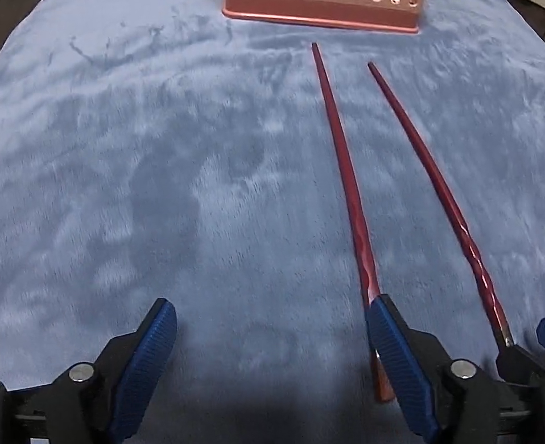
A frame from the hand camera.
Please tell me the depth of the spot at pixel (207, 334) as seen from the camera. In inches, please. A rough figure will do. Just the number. 6
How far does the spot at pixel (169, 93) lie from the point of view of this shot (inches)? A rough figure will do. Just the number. 8
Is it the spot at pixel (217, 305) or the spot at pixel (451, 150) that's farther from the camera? spot at pixel (451, 150)
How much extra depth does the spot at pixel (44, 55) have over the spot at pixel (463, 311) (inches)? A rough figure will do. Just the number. 3
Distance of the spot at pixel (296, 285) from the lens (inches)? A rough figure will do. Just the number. 6
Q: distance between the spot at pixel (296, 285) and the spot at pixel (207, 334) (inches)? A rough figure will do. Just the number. 2
